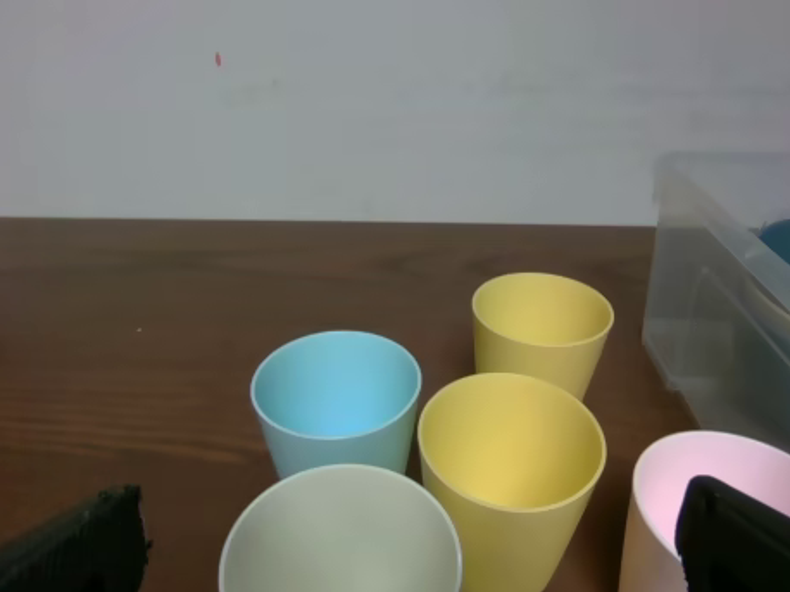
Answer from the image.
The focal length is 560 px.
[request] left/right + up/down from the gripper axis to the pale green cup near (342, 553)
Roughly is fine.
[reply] Move the gripper 2 centimeters left and 11 centimeters down.
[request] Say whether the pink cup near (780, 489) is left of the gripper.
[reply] Nope.
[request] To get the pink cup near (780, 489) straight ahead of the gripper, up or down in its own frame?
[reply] In gripper coordinates, the vertical direction toward the pink cup near (780, 489) is down.
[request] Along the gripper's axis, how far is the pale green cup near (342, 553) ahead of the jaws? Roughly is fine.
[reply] Still 8 centimeters.
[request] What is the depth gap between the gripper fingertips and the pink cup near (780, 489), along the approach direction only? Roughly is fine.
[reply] 9 centimeters from the fingertips.
